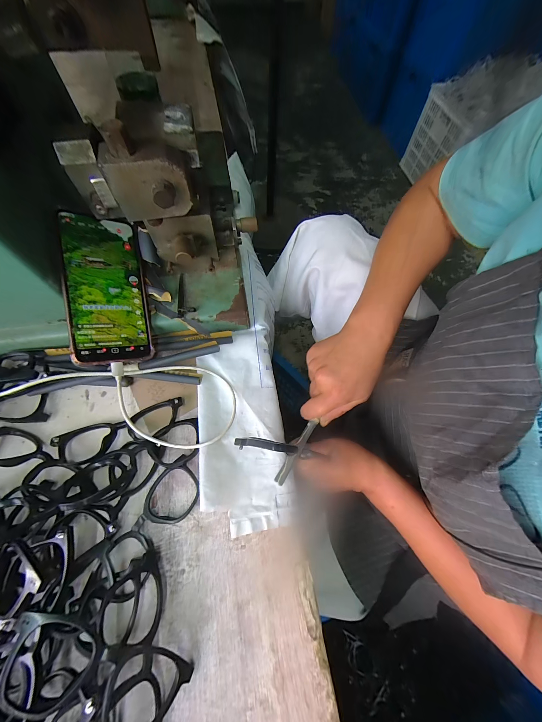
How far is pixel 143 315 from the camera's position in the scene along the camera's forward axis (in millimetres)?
299

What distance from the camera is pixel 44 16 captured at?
163mm

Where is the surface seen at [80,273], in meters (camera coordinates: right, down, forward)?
(-0.201, -0.093, 0.265)

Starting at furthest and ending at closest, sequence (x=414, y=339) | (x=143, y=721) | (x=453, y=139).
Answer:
(x=453, y=139) → (x=414, y=339) → (x=143, y=721)

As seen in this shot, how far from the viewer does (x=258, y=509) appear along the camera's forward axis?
260 mm

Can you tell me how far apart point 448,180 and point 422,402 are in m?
0.22

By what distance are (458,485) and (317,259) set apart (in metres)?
0.31

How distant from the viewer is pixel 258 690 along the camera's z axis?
21.4 cm

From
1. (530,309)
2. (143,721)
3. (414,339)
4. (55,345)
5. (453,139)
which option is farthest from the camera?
(453,139)

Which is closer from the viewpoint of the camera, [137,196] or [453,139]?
[137,196]

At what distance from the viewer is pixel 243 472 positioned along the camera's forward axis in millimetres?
278

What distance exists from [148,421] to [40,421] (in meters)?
0.12

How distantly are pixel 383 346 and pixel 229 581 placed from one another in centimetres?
27.8

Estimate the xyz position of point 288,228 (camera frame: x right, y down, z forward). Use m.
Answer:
(0.101, -0.776, 1.473)

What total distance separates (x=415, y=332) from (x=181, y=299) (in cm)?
34.2

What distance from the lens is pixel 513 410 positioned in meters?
0.17

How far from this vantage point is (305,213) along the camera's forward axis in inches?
64.19

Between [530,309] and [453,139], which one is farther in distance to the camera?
[453,139]

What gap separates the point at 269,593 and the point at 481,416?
0.807 ft

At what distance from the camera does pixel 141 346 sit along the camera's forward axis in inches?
11.65

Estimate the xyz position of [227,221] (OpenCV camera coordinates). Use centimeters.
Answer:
(-6.0, -19.2, 34.6)

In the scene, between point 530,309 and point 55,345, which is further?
point 55,345

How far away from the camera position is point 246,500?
0.26m
